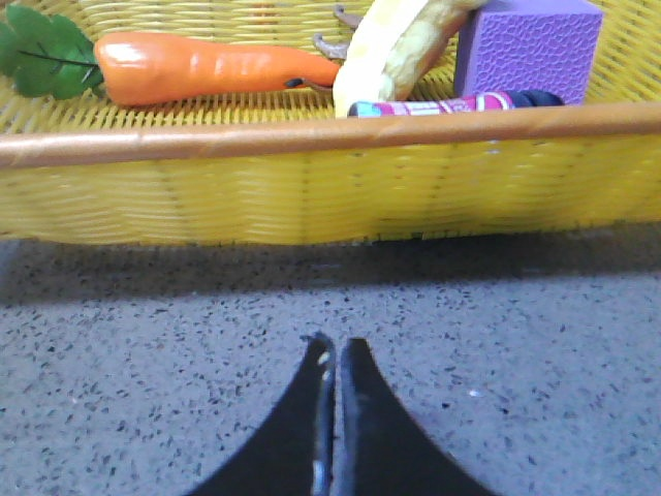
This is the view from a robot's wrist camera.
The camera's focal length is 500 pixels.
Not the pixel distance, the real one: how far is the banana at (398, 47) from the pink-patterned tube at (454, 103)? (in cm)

9 cm

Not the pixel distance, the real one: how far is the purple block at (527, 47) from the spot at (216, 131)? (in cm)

19 cm

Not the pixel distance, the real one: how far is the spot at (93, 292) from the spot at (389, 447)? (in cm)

15 cm

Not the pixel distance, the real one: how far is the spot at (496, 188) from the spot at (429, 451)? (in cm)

12 cm

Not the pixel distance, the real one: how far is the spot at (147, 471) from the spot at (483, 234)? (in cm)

15 cm

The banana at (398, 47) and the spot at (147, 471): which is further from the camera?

The banana at (398, 47)

